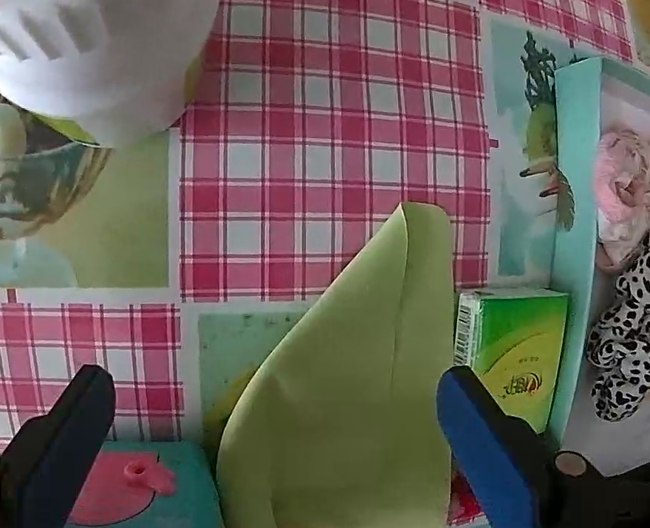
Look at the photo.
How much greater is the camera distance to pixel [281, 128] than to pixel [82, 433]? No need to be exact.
0.07 m
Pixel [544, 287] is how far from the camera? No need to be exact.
0.19 m
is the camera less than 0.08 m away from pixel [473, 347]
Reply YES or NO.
NO
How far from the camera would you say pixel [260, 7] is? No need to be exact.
0.15 m
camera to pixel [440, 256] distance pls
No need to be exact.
0.17 m
